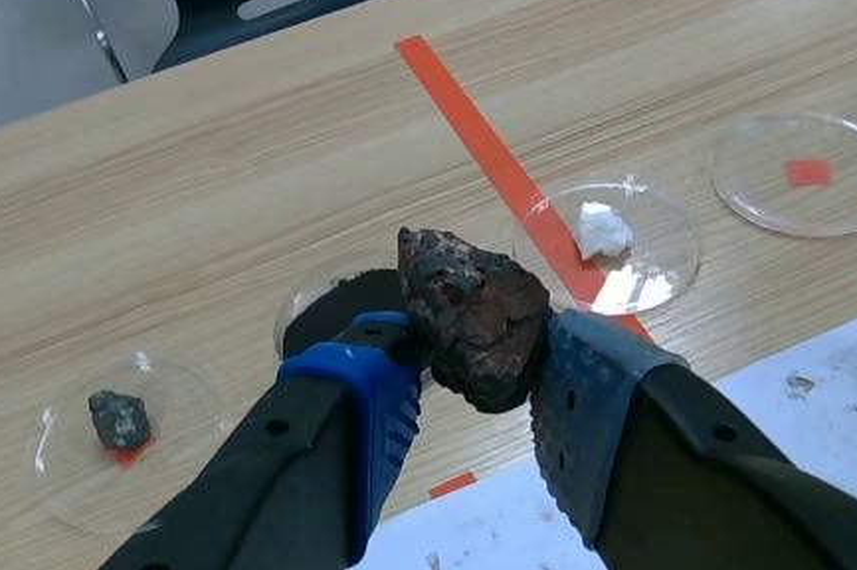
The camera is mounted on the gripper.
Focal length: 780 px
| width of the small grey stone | 0.9 inches |
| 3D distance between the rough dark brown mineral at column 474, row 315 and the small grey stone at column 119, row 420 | 10.1 inches |
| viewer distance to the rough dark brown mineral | 5.3 inches |
